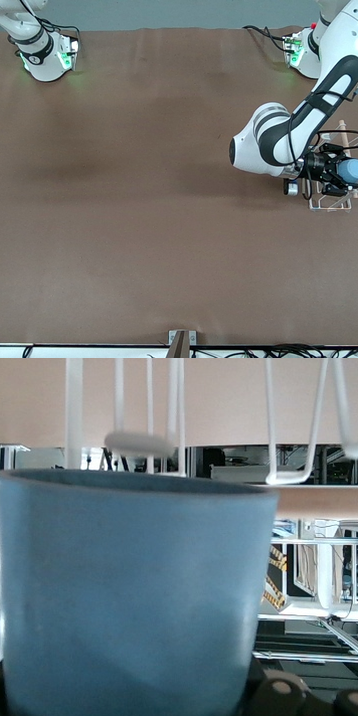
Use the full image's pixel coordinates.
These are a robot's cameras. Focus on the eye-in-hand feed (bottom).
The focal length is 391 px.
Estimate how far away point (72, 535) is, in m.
0.084
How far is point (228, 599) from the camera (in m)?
0.095
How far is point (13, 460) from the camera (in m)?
0.905
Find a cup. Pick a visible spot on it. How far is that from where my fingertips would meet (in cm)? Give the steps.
Where the fingertips would meet: at (134, 656), depth ≈ 16.4 cm
Cup: at (131, 605), depth ≈ 8.7 cm
Forward = object depth − fingertip depth = 8.7 − 16.4 = -7.7 cm
Right of the fingertips ≈ 0.4 cm
Down from the fingertips ≈ -4.1 cm
Straight-line distance = √(forward² + right² + down²) = √((-7.7)² + 0.4² + (-4.1)²) = 8.7 cm
